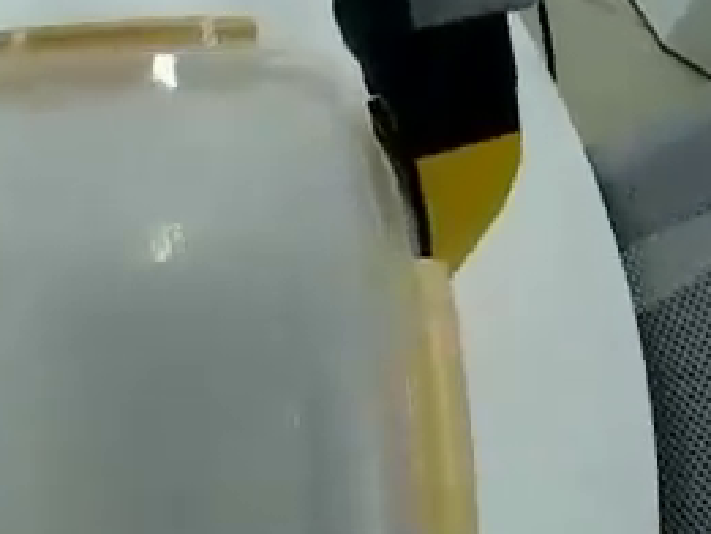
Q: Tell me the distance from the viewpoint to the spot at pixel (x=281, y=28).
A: ~23.6 centimeters
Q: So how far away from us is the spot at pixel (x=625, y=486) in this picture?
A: ~18.6 centimeters
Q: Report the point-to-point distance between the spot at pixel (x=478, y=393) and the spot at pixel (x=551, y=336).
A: ~4.1 centimeters
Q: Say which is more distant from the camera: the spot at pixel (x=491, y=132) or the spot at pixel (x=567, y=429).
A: the spot at pixel (x=567, y=429)
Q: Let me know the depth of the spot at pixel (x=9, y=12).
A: ~21.1 centimeters
